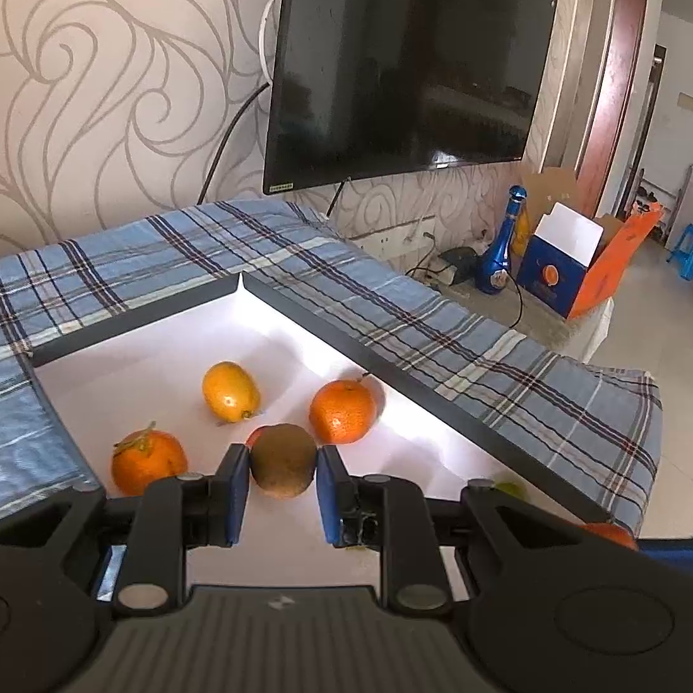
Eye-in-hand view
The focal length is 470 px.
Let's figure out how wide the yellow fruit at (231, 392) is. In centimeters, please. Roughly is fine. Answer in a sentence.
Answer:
From the image, the width of the yellow fruit at (231, 392) is estimated at 3 centimeters.
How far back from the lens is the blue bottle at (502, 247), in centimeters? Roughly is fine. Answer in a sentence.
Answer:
The blue bottle at (502, 247) has a depth from the camera of 114 centimeters.
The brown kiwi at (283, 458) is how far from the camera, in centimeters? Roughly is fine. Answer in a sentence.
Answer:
The camera is separated from the brown kiwi at (283, 458) by 14 centimeters.
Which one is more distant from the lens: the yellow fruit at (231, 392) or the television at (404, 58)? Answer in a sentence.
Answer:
In terms of distance to the camera, between the yellow fruit at (231, 392) and the television at (404, 58) the larger belongs to the television.
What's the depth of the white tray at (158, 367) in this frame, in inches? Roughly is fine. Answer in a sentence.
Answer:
Measured from the camera, the white tray at (158, 367) is 12 inches away.
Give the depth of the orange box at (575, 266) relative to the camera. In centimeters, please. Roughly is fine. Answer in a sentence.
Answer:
Relative to the camera, the orange box at (575, 266) sits at a depth of 111 centimeters.
